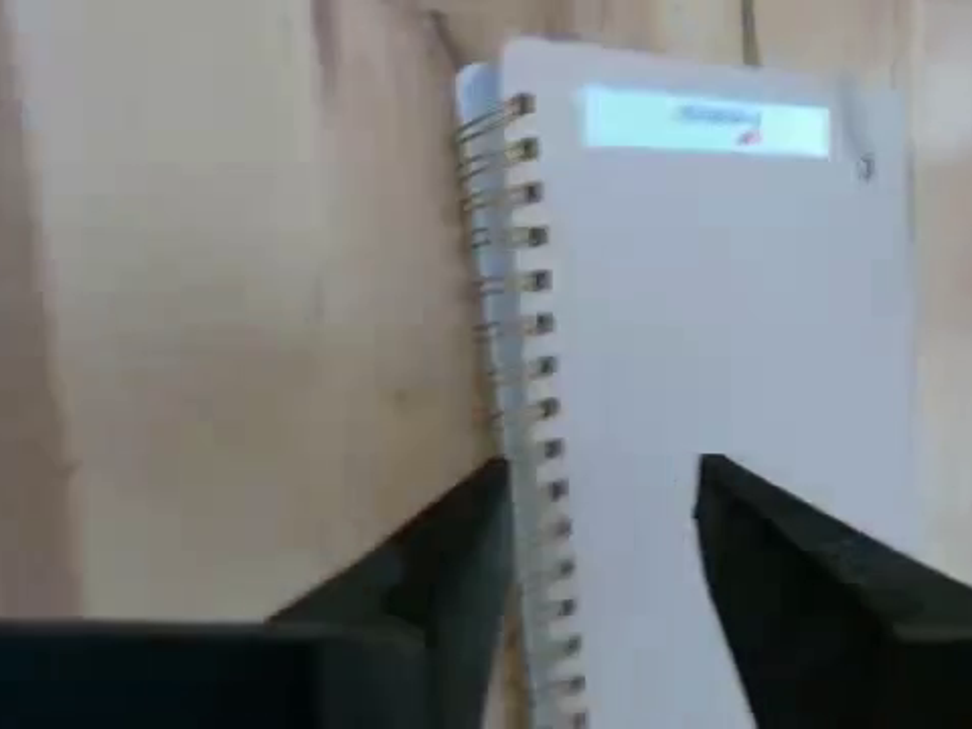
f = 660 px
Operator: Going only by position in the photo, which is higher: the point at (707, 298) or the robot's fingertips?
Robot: The point at (707, 298).
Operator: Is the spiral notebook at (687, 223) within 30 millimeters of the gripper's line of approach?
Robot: No.
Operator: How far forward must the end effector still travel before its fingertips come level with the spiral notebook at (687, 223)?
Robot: 62 millimeters.
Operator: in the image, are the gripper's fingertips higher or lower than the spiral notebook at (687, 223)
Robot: Lower.
